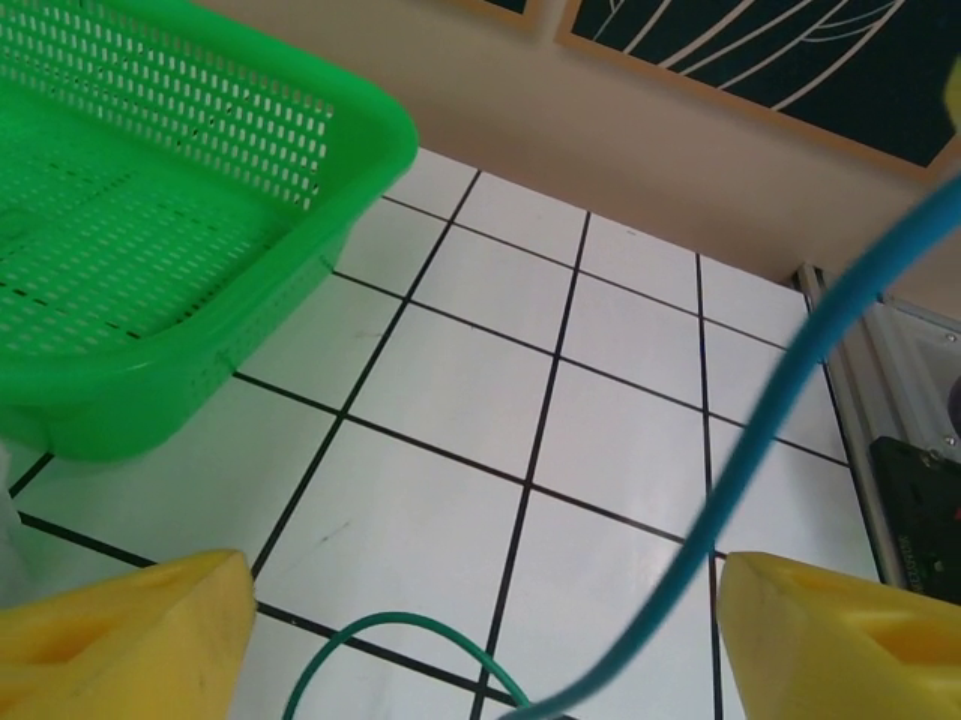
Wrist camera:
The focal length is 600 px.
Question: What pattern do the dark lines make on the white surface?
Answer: A grid of squares

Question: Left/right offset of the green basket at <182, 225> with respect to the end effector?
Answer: left 7.2 inches

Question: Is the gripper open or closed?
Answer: The gripper is open, with its two fingers far apart.

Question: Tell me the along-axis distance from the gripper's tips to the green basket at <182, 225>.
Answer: approximately 11.3 inches

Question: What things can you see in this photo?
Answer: A green plastic basket, a blue cable or tube, a thin green cable, a white surface with dark grid lines, framed dark pictures on the wall, some metal rails with a dark part, and yellow gripper fingers.

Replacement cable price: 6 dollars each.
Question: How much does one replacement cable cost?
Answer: 6 dollars

